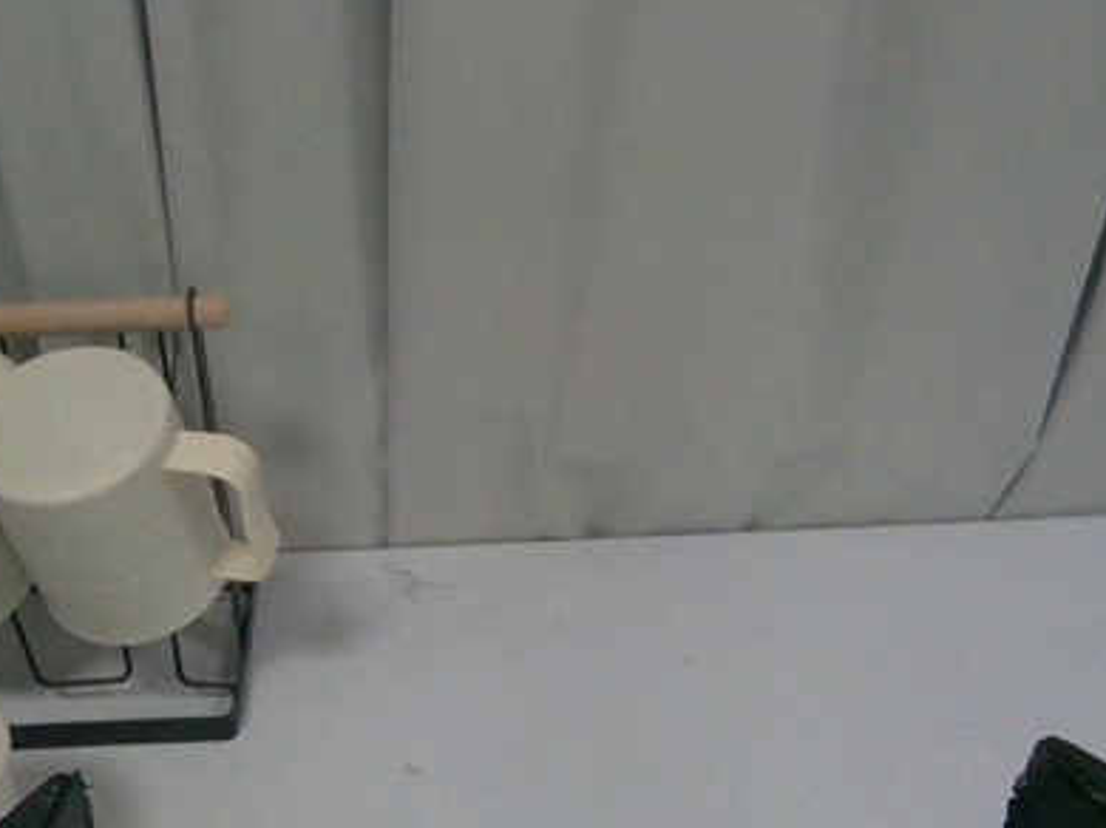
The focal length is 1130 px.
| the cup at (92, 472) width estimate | 0.080 m. |
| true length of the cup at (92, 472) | 0.118 m. |
